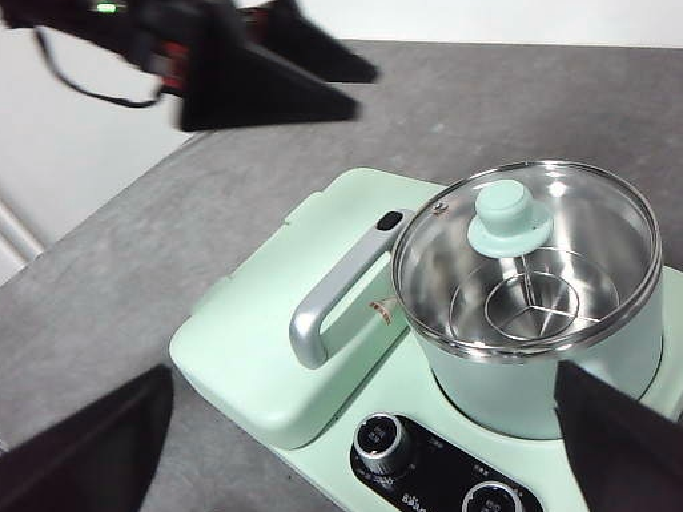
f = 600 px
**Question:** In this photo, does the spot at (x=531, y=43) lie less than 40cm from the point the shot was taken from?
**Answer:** Nope.

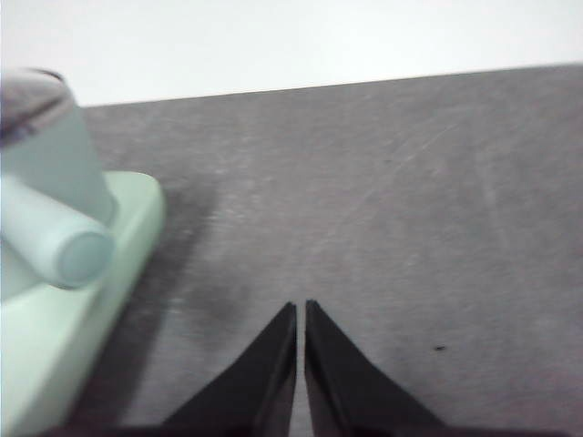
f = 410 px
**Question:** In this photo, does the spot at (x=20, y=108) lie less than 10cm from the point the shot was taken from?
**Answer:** Nope.

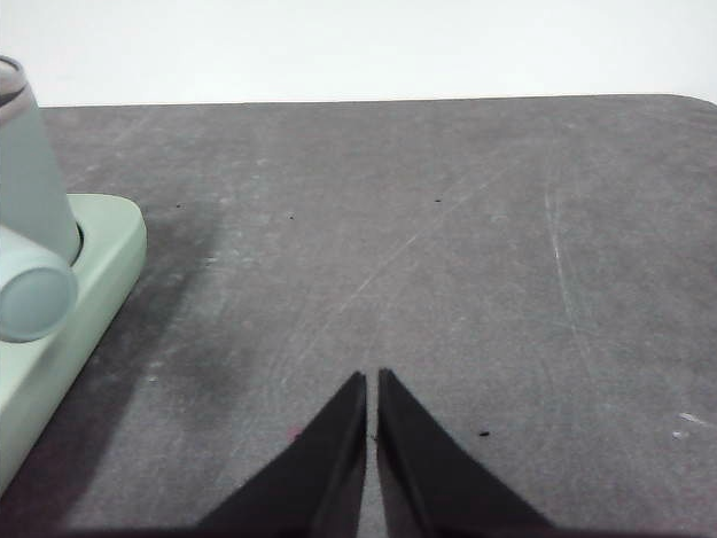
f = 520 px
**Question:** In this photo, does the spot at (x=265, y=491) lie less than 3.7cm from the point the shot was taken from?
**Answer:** Nope.

